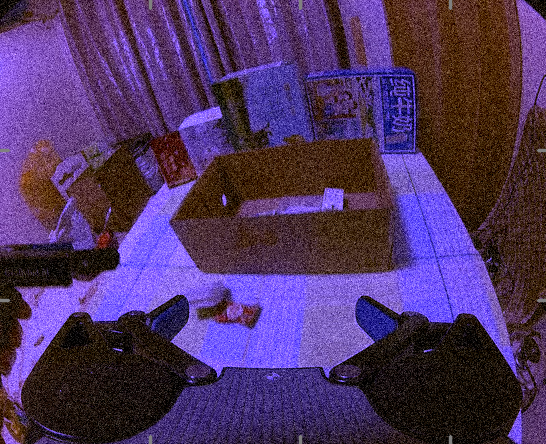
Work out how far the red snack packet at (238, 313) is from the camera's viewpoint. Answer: 36.3 cm
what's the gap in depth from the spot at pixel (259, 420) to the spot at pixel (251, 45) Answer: 110.9 cm
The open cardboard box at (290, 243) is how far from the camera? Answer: 35.7 cm
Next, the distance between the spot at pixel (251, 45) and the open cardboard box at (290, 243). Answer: 135.1 cm
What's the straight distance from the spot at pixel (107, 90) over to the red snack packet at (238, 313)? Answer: 194.2 cm
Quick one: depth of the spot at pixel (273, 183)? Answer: 54.0 cm
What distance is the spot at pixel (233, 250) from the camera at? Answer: 39.5 cm
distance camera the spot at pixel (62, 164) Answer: 110.7 cm
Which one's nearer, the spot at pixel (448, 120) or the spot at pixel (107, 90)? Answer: the spot at pixel (448, 120)
